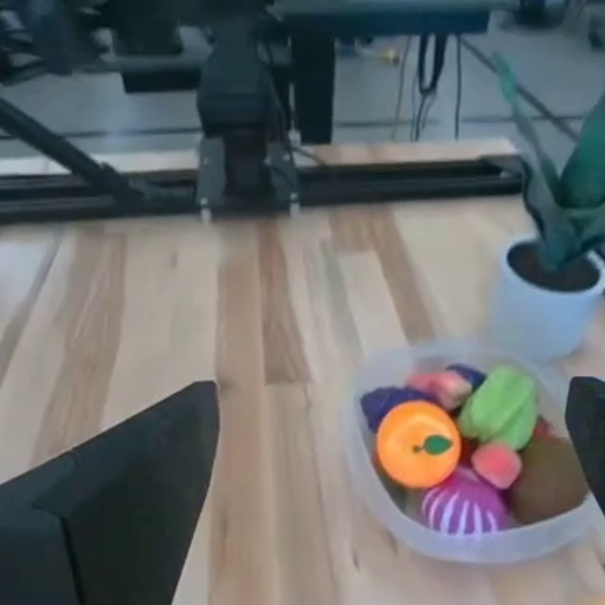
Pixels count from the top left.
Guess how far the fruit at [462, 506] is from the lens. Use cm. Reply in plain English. The fruit at [462, 506] has a depth from the camera of 32.5 cm.
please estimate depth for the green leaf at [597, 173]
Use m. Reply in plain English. The range from the camera to the green leaf at [597, 173] is 0.394 m.
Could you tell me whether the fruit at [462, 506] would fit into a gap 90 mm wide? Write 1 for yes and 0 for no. 1
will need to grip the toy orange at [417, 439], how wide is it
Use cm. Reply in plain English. The breadth of the toy orange at [417, 439] is about 5.1 cm.
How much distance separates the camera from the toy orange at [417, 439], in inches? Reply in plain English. The toy orange at [417, 439] appears at a camera distance of 13.0 in.
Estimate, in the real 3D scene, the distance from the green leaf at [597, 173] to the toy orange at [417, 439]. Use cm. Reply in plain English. The estimated distance from the toy orange at [417, 439] to the green leaf at [597, 173] is 23.4 cm.
